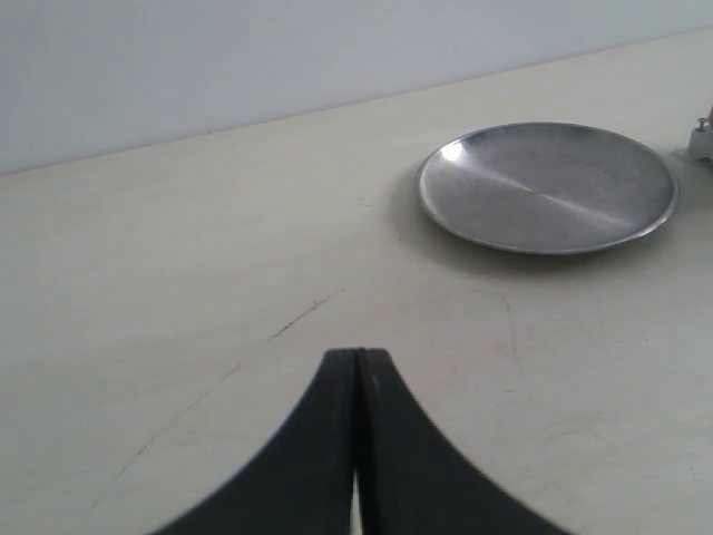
- closer: pixel 272,73 or the plate located at 546,184: plate located at 546,184
- pixel 422,391 distance from lens (millimetres): 319
- true distance the plate located at 546,184 to pixel 114,50 (millimetres): 458
- nearer the camera, pixel 312,360 or pixel 187,49: pixel 312,360
- camera-to-pixel 171,70 distance (millimetres): 606
- 3D distance between pixel 312,360 and pixel 187,49 (millimetres): 407
